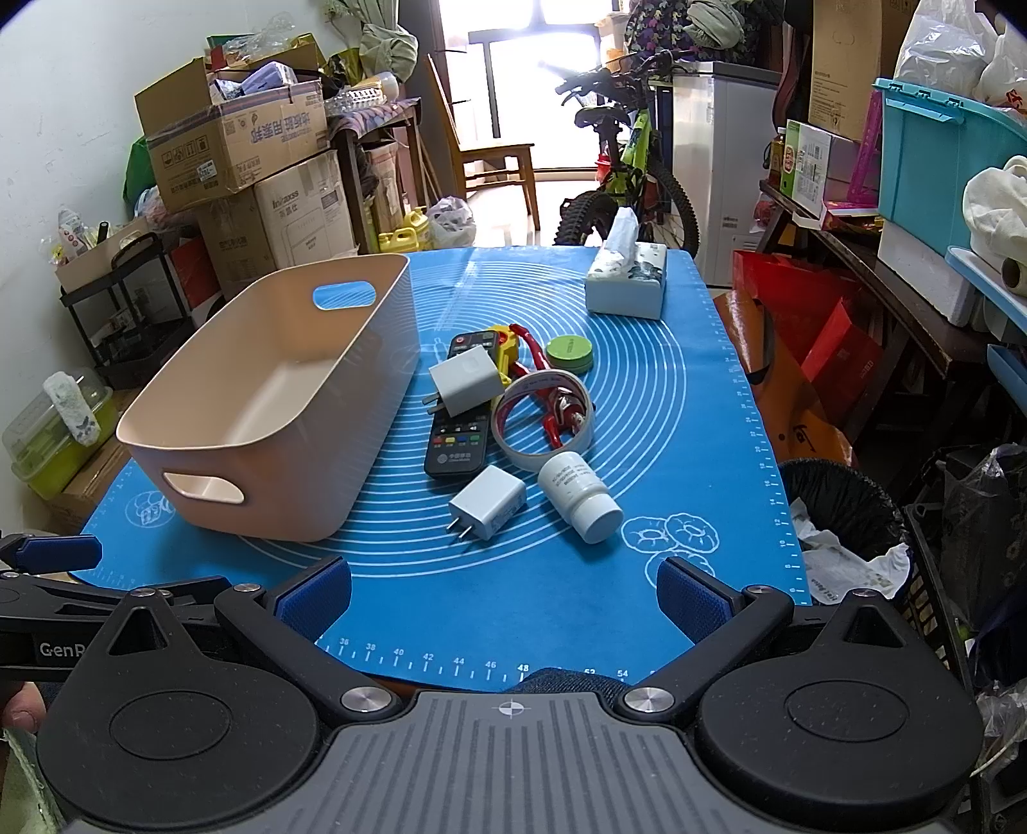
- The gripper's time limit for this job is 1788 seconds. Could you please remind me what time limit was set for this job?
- The time limit is 1788 seconds.
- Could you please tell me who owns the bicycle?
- I'm sorry, but I can't tell who owns it from the photo.
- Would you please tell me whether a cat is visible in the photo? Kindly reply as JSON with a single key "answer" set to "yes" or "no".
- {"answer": "no"}
- How much jaw opening does the small white charger at pixel (487, 503) require? A rough figure will do.
- approximately 5 cm
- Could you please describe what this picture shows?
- A gripper faces a table with a blue mat holding an empty beige bin, a tissue box and a cluster of small items, in a cluttered room with cardboard boxes and a bicycle in the background.
